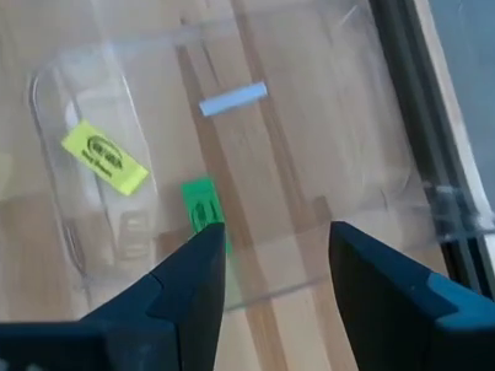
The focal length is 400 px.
If the gripper drifted off the green eraser at (202,208) and ended up over the yellow eraser at (106,154), which way did it drift, right or left?
1. left 2. right
=> 1. left
From the wrist camera's view, on which side of the gripper, left or right, could another object sit while sharing the yellow eraser at (106,154)'s side?
1. left 2. right
=> 1. left
